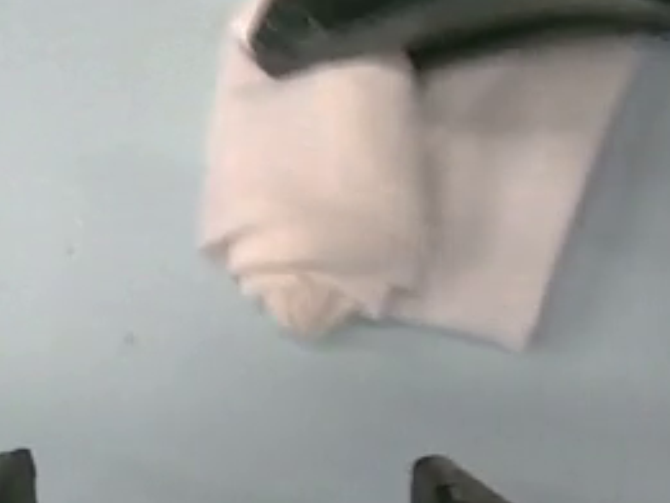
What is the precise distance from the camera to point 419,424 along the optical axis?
22.6 centimetres

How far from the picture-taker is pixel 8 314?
8.81 inches

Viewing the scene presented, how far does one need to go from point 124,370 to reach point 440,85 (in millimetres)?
95

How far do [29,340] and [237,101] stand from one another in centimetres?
7.1

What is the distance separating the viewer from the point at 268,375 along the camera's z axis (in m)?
0.23

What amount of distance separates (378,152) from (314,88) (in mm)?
18

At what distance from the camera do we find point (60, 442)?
0.22m

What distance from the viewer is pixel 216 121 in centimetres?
21.8

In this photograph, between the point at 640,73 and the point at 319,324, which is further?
the point at 640,73

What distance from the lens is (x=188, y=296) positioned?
0.742 ft

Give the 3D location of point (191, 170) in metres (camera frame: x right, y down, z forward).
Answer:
(-0.033, -0.018, 0.229)

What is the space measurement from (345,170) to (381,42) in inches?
0.99

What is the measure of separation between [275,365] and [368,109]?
0.06 metres

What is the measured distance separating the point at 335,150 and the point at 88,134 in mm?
63

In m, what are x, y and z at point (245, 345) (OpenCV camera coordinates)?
(-0.021, 0.021, 0.226)

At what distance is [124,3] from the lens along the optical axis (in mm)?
231

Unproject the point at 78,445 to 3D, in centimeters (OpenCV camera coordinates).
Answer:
(-5.9, 4.4, 22.2)

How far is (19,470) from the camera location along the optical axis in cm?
13.6

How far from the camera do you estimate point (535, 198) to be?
230 mm
